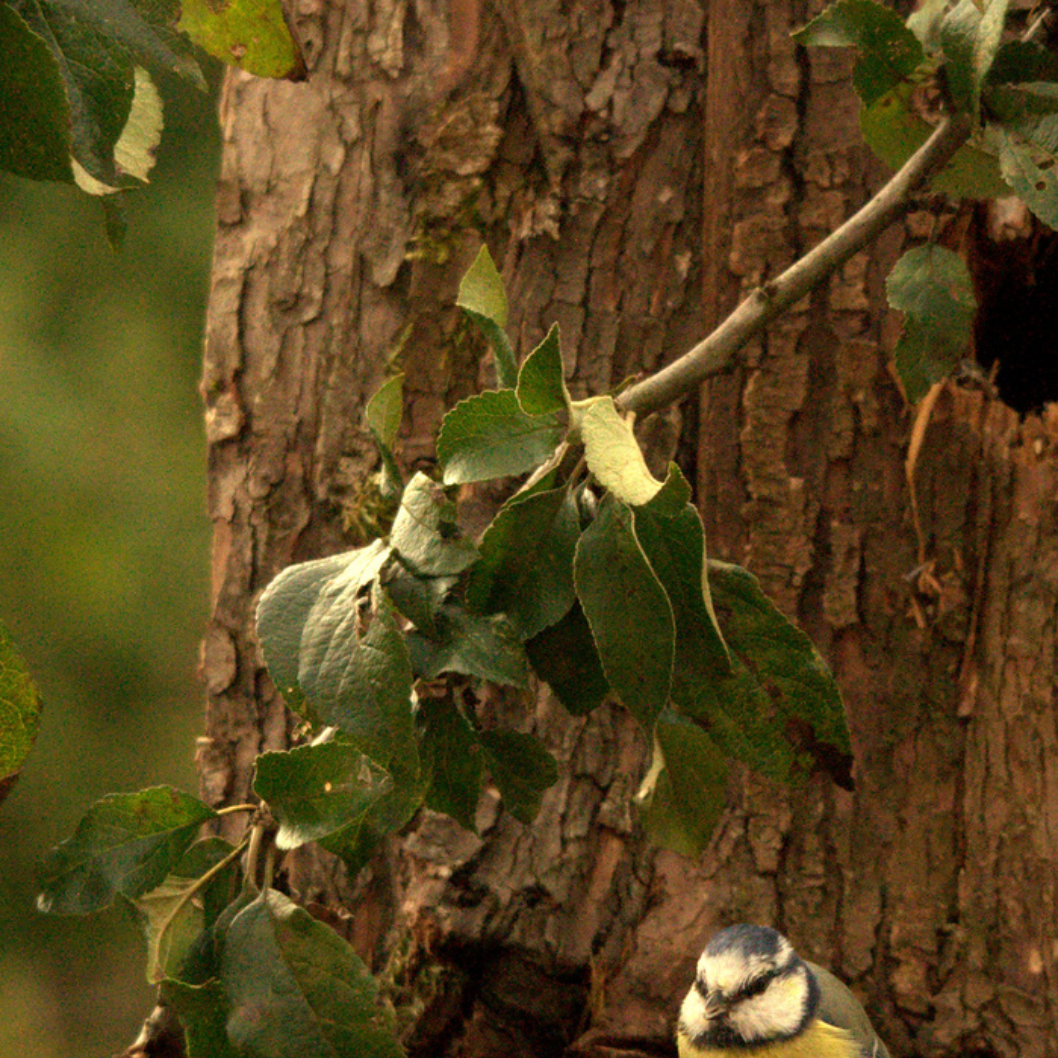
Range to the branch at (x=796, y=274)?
795 mm
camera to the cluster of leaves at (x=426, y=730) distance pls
778 mm
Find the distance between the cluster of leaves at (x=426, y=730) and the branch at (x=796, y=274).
156 mm
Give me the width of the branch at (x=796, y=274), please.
8 mm
